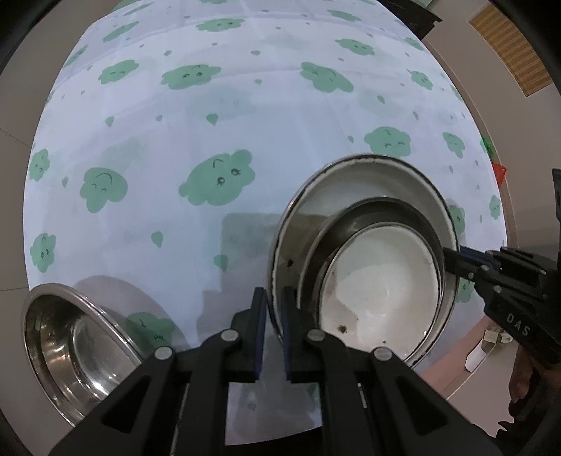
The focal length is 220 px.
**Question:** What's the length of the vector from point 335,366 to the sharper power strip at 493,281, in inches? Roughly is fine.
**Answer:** Sharper power strip not visible.

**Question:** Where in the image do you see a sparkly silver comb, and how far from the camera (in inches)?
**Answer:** Not found.

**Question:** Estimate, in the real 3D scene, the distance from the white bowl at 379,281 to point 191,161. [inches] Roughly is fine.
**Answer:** Roughly 7 inches.

